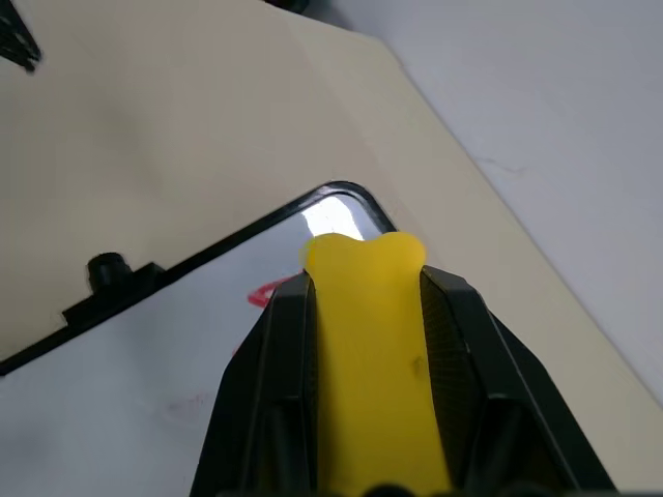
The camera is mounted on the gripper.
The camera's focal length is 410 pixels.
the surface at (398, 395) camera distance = 8.2cm
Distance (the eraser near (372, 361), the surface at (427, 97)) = 48.4cm
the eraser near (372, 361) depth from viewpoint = 8.5cm
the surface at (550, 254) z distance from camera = 43.5cm
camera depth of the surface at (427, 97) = 50.6cm
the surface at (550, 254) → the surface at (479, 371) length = 43.1cm
